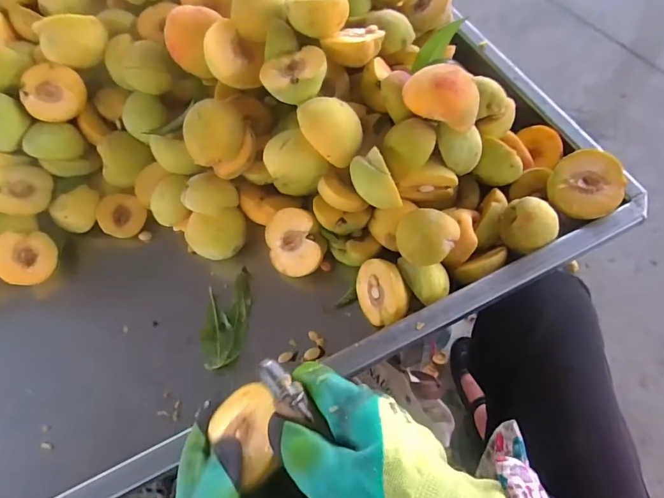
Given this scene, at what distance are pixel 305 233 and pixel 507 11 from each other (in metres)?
1.257

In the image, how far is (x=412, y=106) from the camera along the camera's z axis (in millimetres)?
382

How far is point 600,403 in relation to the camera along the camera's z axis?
396mm

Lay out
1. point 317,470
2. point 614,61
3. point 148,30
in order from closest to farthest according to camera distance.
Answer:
point 317,470 < point 148,30 < point 614,61

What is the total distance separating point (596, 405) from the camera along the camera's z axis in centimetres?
39.9

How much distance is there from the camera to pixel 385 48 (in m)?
0.460

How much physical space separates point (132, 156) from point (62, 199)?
0.300 ft

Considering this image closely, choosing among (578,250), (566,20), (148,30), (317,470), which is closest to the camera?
(317,470)

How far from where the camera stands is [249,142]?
17.29 inches

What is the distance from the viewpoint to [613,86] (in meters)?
1.068

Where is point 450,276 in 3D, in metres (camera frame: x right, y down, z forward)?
(0.114, 0.027, 0.408)

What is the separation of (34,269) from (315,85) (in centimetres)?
37.1

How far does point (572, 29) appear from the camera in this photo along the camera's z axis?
3.846 ft

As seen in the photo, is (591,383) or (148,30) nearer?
(591,383)

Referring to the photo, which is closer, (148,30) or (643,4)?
(148,30)

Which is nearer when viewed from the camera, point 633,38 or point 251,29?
point 251,29

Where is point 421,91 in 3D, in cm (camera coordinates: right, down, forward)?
(7.9, -13.7, 37.2)

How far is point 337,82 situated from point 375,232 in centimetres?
16.7

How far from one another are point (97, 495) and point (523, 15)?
1.500 metres

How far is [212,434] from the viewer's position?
1.039 ft

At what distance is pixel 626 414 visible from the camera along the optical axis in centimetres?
74.2

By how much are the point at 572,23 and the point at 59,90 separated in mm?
1279

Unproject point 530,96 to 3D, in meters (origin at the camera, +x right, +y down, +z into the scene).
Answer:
(0.229, -0.175, 0.483)
